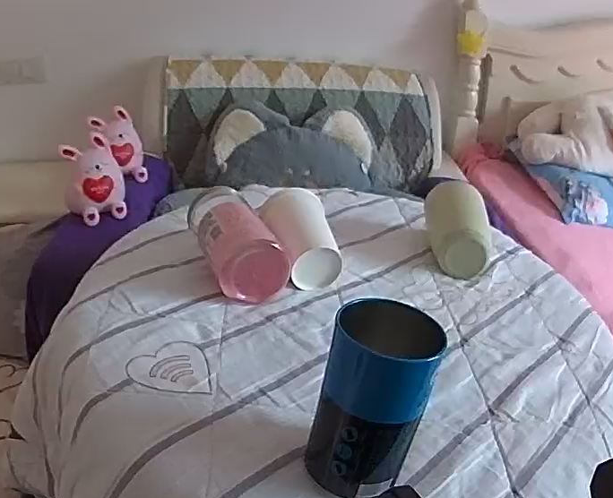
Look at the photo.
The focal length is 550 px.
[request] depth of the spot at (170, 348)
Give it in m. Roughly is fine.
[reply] Around 0.43m.
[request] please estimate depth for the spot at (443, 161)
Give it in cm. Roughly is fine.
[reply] About 144cm from the camera.
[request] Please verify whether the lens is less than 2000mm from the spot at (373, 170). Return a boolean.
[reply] true
